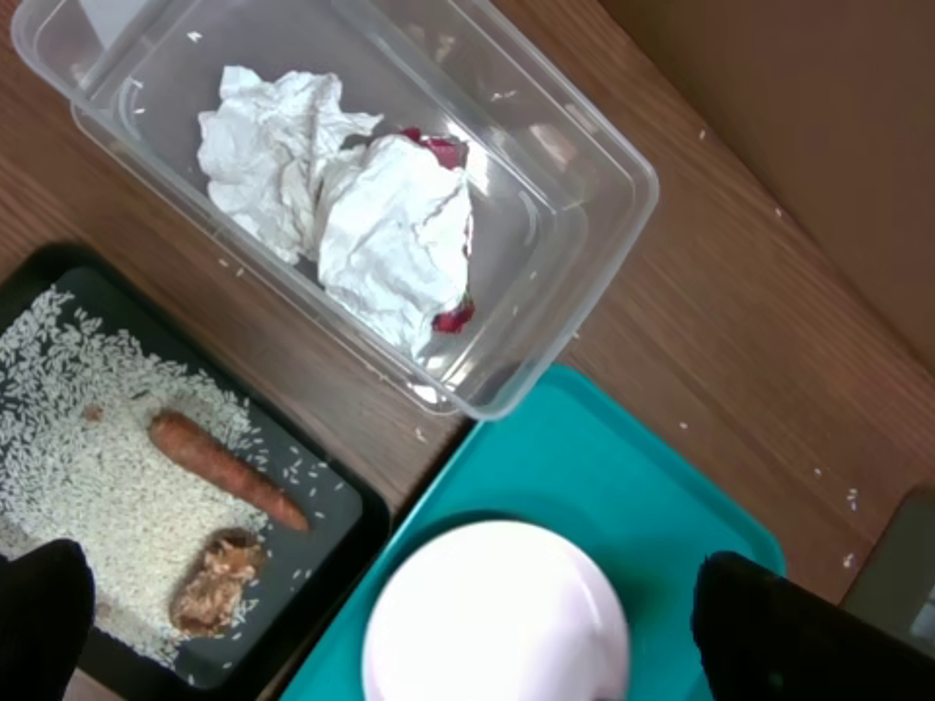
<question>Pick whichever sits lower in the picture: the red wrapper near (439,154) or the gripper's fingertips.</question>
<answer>The gripper's fingertips are lower in the picture.</answer>
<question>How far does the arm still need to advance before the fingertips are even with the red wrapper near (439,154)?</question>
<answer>Only counting the approach direction, the red wrapper near (439,154) is forward of the fingertip plane by 0.344 m.</answer>
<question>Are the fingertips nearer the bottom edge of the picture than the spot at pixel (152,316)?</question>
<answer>Yes.</answer>
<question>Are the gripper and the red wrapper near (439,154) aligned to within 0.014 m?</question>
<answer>no</answer>
